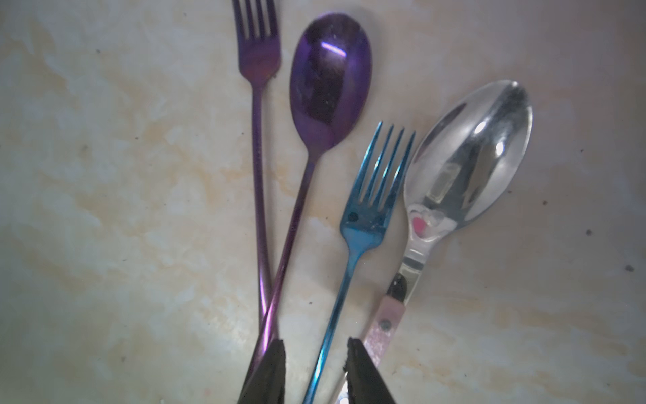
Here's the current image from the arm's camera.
Query: Distance of the blue fork from the lens?
Result: 115 millimetres
Query: Would moving the gripper 40 millimetres in its pointing direction leave it still before the purple spoon? (yes/no)
Result: Yes
Query: how to center the jaws on the blue fork? left or right, up or down, how much
Result: Right: 19 millimetres, then up: 33 millimetres
Query: From the gripper's perspective, how far above or below its aim is the purple spoon?
Result: Up: 99 millimetres
